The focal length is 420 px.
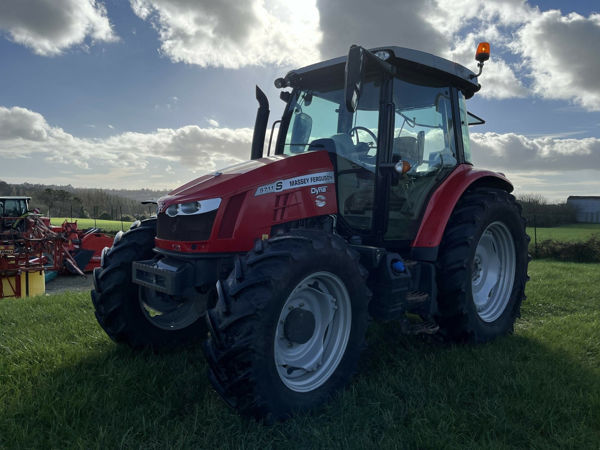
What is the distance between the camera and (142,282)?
2.81 meters

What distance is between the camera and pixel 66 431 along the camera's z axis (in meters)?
2.28

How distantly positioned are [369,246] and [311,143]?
975mm

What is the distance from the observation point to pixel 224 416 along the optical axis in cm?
237

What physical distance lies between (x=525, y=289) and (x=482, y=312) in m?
3.02

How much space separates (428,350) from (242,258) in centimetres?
201

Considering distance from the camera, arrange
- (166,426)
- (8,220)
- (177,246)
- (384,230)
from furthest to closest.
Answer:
(8,220) → (384,230) → (177,246) → (166,426)

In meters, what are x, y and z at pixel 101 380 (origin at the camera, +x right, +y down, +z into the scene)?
(-1.34, 1.05, 2.84)

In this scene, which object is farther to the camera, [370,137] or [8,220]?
[8,220]

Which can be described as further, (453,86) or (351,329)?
(453,86)

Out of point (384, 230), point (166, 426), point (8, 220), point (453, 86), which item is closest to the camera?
point (166, 426)

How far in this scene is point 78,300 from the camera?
530 centimetres

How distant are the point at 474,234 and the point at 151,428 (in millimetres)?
2718

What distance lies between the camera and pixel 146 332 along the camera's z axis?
3.29 m

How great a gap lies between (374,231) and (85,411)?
227cm

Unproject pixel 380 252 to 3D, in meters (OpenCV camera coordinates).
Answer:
(0.58, 0.20, 3.03)

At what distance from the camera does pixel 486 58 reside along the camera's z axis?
3.91 metres

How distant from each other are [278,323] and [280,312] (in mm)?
68

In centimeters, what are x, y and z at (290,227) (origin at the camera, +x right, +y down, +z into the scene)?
(-6, 2, 295)

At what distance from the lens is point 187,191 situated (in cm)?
279

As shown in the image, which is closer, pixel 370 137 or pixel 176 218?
pixel 176 218

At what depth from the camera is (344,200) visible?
3275 millimetres

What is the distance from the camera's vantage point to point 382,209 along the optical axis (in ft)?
10.7
